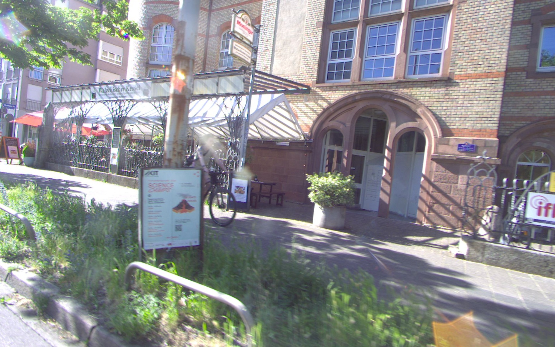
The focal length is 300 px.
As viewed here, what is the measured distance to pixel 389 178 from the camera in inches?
392

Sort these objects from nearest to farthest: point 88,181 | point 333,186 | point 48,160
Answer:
1. point 333,186
2. point 88,181
3. point 48,160

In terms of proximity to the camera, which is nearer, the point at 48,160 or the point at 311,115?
the point at 311,115

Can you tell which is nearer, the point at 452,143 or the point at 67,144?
the point at 452,143

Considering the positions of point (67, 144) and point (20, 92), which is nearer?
point (67, 144)

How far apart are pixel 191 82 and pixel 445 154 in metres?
8.21

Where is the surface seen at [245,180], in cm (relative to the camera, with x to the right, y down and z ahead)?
(-85, 17, 810)

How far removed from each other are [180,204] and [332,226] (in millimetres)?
4185

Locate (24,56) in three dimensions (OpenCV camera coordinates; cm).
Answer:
(-641, -284, 764)

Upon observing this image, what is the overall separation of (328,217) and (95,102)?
1076 cm

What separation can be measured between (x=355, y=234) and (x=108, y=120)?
10416mm

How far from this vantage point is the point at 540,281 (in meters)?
4.52

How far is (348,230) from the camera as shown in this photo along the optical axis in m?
6.99

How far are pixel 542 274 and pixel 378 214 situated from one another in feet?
17.7

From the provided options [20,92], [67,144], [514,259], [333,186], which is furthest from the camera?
[20,92]

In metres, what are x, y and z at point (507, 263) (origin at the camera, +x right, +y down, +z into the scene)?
(3.86, 1.45, 4.98)

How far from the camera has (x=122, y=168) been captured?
1118 centimetres

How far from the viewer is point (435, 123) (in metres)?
9.19

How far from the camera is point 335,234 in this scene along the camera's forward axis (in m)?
6.24

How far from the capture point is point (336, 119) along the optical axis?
11088 mm

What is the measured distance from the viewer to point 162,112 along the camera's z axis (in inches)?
416

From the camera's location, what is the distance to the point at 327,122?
1117 centimetres

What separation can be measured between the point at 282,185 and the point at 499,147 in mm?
7435
